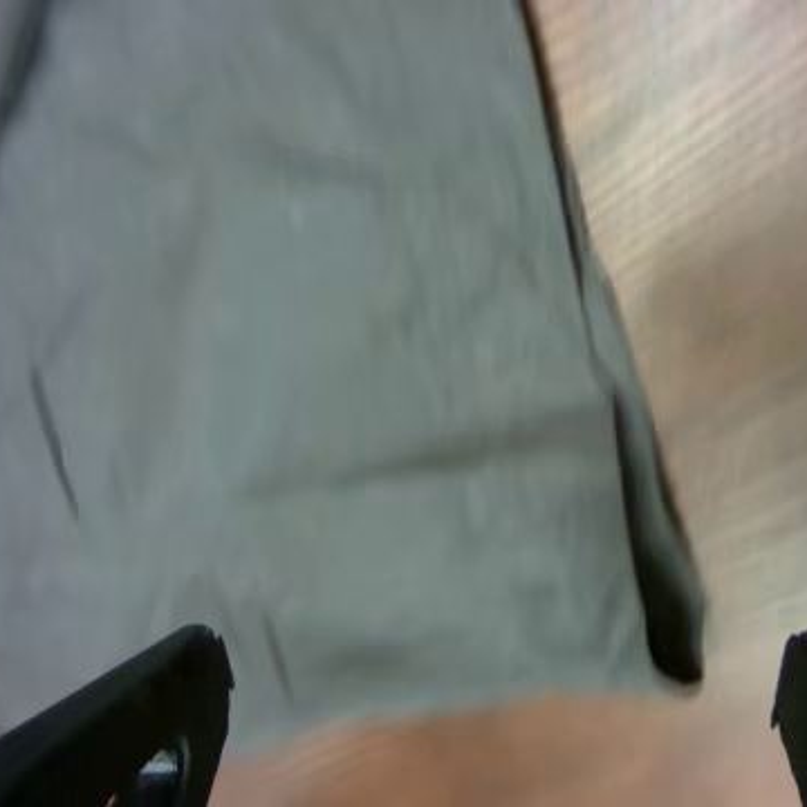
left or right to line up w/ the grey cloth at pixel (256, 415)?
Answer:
Left, that's it.
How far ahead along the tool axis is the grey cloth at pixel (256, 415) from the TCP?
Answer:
Roughly 0.191m ahead of the tips.
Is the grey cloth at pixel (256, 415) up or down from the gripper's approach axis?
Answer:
Shift down.
